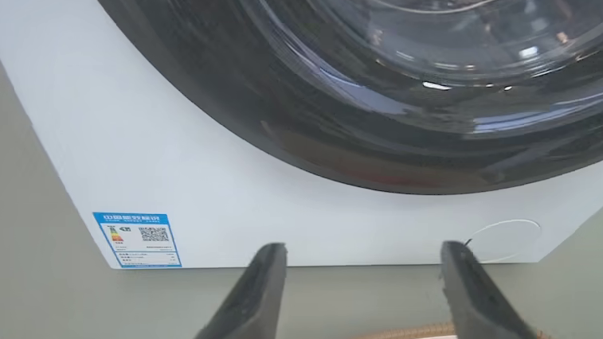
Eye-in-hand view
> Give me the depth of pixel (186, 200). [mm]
367 millimeters
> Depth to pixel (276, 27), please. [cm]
23.7 centimeters
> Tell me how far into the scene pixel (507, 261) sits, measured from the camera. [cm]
46.8 centimeters
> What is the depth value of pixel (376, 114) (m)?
0.271 meters
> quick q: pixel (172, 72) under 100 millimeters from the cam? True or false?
false
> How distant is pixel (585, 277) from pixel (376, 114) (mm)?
475 millimeters
